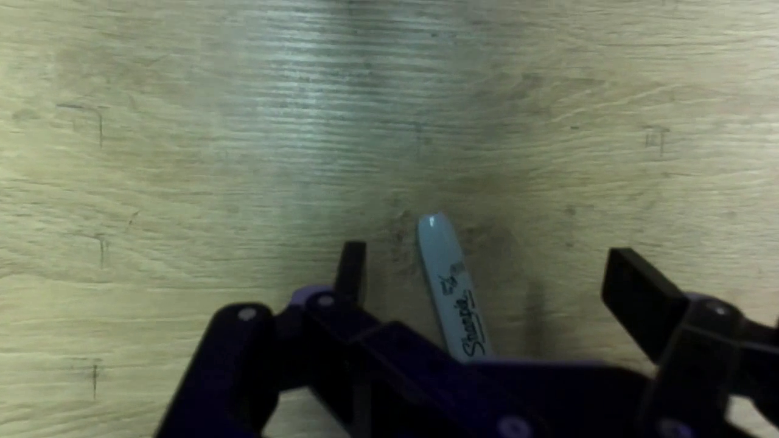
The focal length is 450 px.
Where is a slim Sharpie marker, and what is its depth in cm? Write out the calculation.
Pixel: (454, 292)
Endpoints: (430, 293), (471, 281)
Size in pixels = √((471 - 430)² + (293 - 281)²) = 43 px
Physical size ≈ 2.1 cm
Depth = focal length × physical size / size in pixels = 450 × 2.1 / 43 = 22.0 cm
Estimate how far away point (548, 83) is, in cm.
23.0
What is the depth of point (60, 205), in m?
0.221
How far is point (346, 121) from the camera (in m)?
0.225
